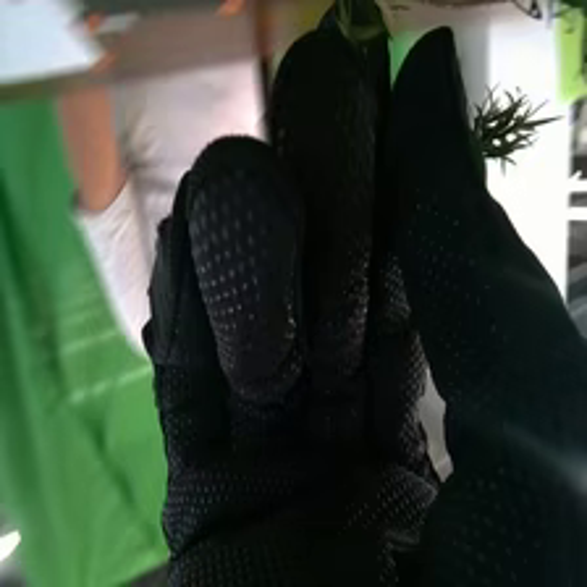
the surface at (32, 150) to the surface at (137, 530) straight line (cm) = 94
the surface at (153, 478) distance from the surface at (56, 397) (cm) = 41
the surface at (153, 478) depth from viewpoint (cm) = 131
